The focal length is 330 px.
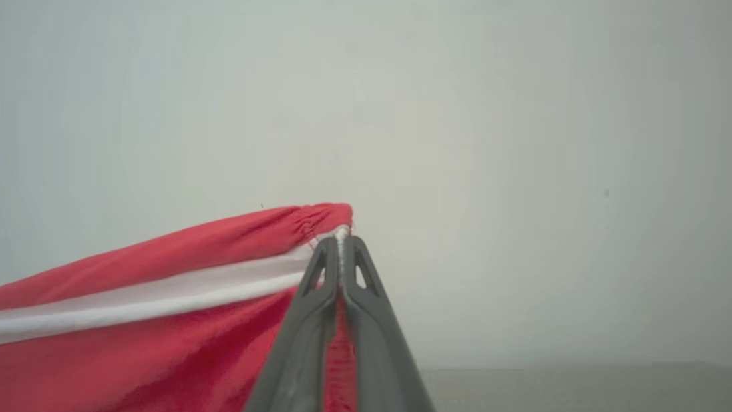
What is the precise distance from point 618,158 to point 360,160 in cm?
41.8

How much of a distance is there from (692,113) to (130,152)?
35.96 inches

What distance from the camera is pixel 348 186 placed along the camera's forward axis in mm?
610

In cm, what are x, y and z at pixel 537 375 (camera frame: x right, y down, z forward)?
(21.6, 21.3, 39.7)

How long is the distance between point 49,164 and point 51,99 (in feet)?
0.38

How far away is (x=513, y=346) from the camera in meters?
0.58

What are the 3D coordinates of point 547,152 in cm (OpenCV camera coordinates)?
(29.6, -8.6, 55.5)

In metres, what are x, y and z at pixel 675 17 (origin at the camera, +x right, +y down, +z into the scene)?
(0.461, -0.281, 0.507)

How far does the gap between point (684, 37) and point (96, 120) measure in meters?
0.96

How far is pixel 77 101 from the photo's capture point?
0.57 m

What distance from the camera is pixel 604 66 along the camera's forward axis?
53.0cm

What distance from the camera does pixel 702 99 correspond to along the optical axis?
0.51 meters

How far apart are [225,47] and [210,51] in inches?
1.05

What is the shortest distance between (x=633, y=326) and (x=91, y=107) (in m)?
1.02

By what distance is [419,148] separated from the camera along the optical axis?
0.59 m

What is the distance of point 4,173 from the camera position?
0.59 meters

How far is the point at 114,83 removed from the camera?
22.27 inches

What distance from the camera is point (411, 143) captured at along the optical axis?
0.59m
